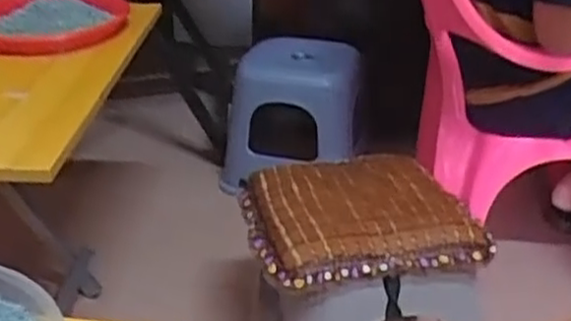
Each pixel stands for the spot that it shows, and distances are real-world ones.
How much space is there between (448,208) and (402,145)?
0.880m

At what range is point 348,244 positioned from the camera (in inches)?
36.25

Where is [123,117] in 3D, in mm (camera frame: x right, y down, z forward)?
(-442, -117, 1955)

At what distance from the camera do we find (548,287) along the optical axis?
1426mm

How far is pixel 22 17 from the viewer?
3.534 ft

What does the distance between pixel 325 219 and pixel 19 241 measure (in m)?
0.638

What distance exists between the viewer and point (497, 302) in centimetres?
140.8

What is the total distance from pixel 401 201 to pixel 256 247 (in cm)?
22.4

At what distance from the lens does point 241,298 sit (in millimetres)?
1329

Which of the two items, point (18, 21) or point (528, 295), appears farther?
point (528, 295)

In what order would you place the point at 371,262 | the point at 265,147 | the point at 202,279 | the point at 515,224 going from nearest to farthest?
the point at 371,262 → the point at 202,279 → the point at 515,224 → the point at 265,147

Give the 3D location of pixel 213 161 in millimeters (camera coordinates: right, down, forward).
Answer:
(-187, 4, 1855)

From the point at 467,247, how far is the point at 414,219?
84 mm

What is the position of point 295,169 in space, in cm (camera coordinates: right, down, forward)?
(1.5, 1.4, 107.9)

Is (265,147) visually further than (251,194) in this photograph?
Yes

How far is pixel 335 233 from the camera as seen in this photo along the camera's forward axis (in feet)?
3.134

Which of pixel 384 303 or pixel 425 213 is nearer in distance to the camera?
pixel 384 303

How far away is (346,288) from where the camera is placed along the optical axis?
35.64 inches

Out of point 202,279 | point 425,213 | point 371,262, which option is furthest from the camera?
point 202,279

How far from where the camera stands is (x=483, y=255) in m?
0.946

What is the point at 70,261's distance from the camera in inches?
52.59

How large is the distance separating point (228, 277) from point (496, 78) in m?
0.586

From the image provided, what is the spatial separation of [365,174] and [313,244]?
0.197 m
